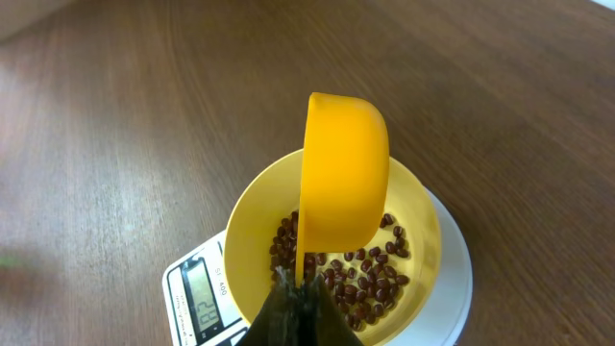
Query: Determine the physical width of the yellow scoop.
[A] 0.030 meters
[B] 0.015 meters
Result: [A] 0.030 meters
Query: Ranking the pale yellow bowl and the yellow scoop by distance from the camera, which comes out farther?
[A] the yellow scoop
[B] the pale yellow bowl
Result: [B] the pale yellow bowl
Query: Check the length of the yellow scoop.
[A] 0.060 meters
[B] 0.311 meters
[C] 0.180 meters
[D] 0.104 meters
Result: [A] 0.060 meters
Query: What's the distance to the white scale from the camera position?
[A] 0.473 meters
[B] 0.230 meters
Result: [B] 0.230 meters
